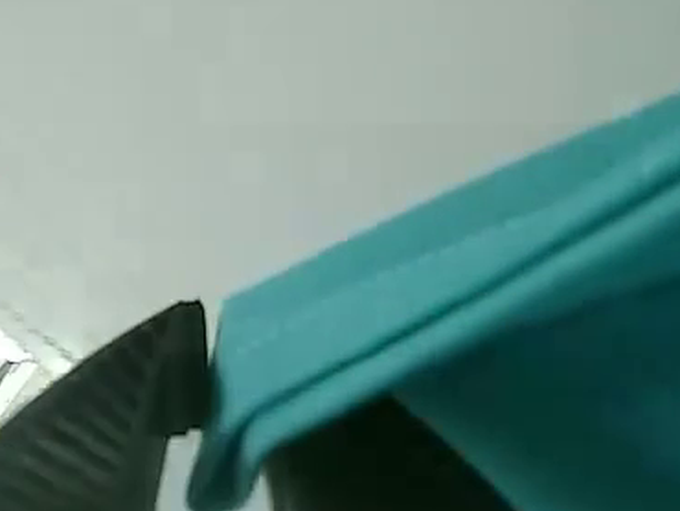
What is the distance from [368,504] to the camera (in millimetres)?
91

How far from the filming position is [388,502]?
91mm

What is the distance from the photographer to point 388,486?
94mm

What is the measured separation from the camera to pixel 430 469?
0.10 metres

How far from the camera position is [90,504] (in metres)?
0.09

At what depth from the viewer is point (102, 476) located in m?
0.09
